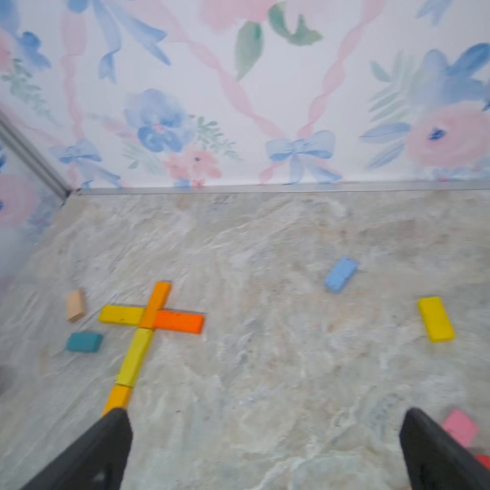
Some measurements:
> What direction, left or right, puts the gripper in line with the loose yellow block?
right
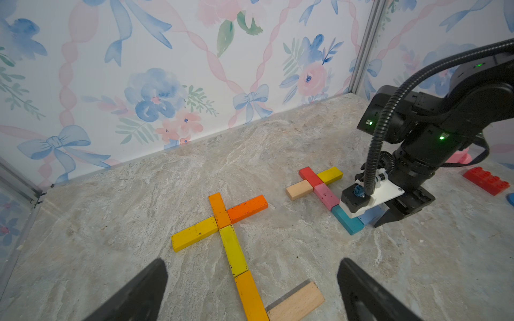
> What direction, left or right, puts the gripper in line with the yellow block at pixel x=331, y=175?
right
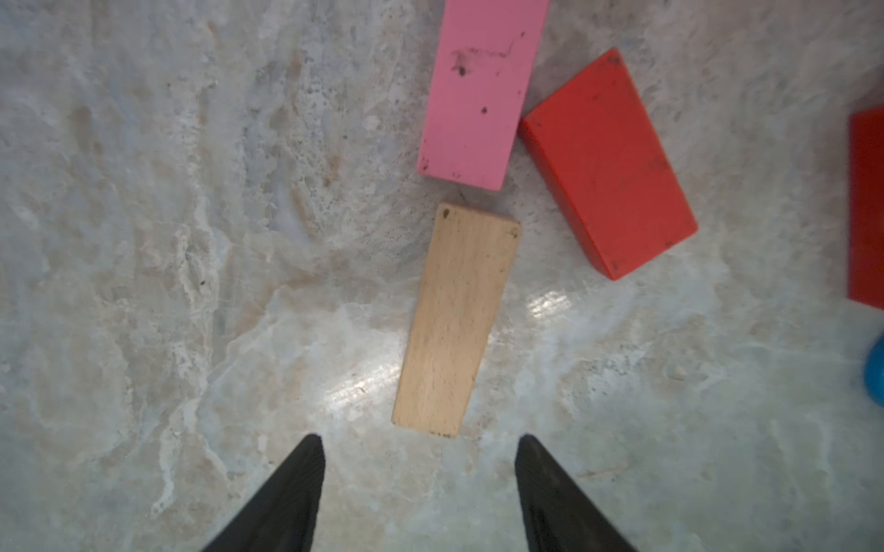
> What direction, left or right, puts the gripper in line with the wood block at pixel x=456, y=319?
right
